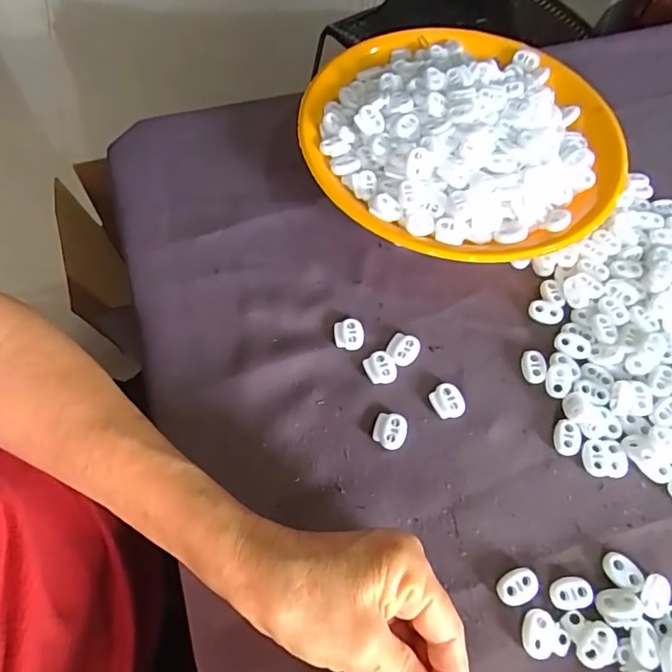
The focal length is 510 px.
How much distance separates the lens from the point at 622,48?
1.682 feet

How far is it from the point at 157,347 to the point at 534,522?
0.252 metres

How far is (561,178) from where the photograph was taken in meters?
0.370

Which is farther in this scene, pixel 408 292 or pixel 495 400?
pixel 408 292

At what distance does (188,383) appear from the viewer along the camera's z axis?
318 mm

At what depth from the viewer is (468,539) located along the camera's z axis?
287mm

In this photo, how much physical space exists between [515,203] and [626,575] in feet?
0.780

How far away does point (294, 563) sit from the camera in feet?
0.702

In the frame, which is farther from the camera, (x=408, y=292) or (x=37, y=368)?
(x=408, y=292)

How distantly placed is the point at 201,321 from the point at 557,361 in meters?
0.237

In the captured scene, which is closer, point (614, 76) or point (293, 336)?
point (293, 336)

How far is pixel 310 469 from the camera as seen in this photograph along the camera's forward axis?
11.80 inches

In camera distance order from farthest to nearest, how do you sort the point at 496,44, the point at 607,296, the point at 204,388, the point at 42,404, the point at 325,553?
the point at 496,44 > the point at 607,296 > the point at 204,388 > the point at 42,404 > the point at 325,553

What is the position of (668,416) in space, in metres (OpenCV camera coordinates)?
(0.205, 0.050, 0.315)

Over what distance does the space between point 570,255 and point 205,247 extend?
0.865 ft

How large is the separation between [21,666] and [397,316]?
0.278 metres

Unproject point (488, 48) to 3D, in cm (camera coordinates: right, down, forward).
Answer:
(13.2, -24.8, 44.0)

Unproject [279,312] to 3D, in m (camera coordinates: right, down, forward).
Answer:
(-0.038, -0.016, 0.348)

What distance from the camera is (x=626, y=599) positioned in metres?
0.270

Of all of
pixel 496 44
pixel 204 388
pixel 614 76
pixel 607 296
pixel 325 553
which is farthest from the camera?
pixel 614 76

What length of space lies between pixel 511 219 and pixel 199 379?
237mm

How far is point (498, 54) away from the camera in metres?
0.441

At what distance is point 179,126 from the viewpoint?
1.411 ft
